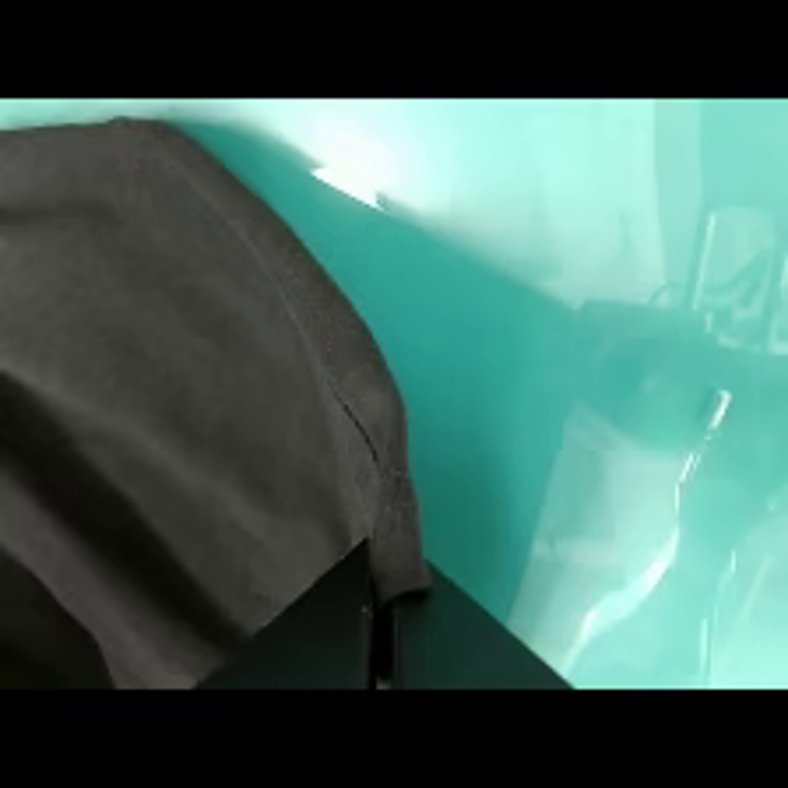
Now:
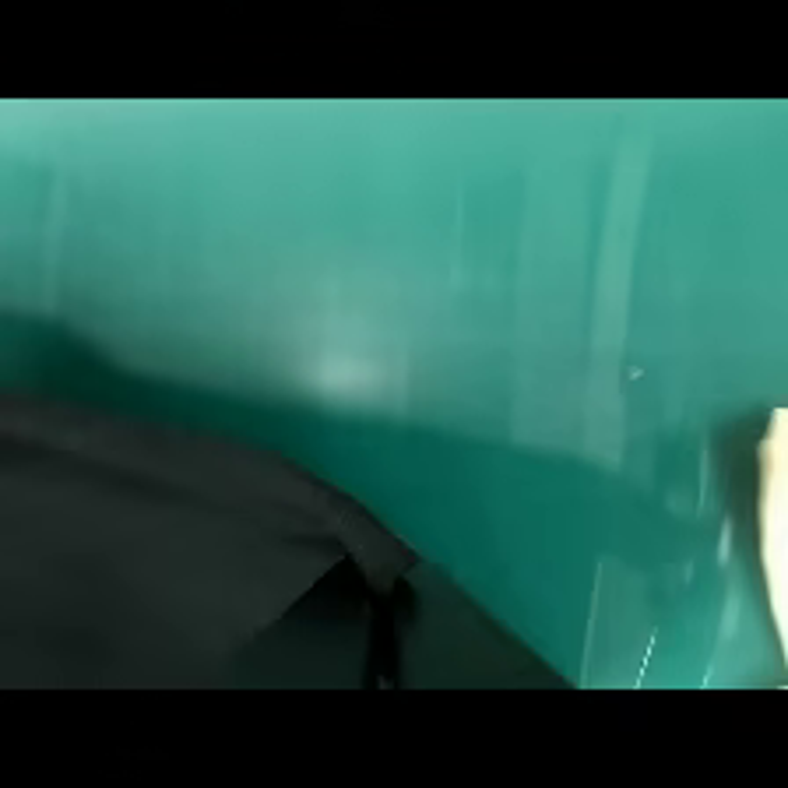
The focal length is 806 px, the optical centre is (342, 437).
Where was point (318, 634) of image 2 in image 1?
on the gripper
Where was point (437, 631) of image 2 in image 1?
on the gripper
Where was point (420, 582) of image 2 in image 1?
on the gripper
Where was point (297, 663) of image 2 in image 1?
on the gripper
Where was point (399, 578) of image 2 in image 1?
on the gripper
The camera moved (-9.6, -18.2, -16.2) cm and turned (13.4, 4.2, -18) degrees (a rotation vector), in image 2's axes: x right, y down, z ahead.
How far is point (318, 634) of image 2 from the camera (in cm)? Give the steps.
In image 1: it moves with the camera, so can't triangulate
Depth by eye ~ 11.9 cm
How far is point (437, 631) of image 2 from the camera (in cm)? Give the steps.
In image 1: it moves with the camera, so can't triangulate
Depth by eye ~ 12.5 cm
